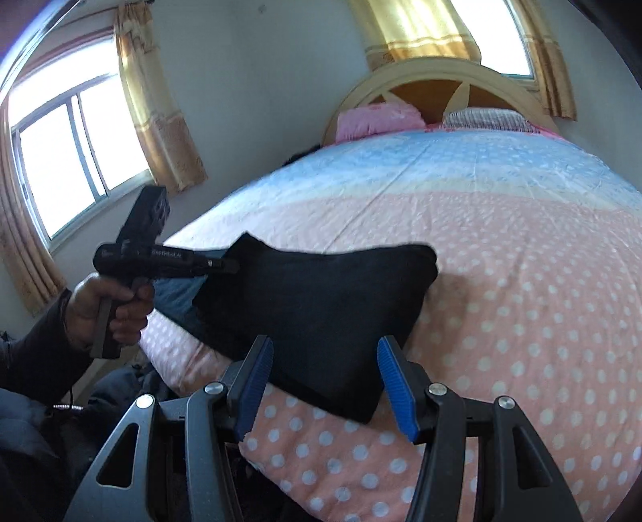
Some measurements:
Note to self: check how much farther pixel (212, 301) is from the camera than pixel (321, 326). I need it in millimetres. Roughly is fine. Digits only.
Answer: 96
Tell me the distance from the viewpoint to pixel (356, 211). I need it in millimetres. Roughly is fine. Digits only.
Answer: 411
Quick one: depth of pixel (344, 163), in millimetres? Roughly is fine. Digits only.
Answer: 813
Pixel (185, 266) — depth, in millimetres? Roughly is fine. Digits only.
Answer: 238
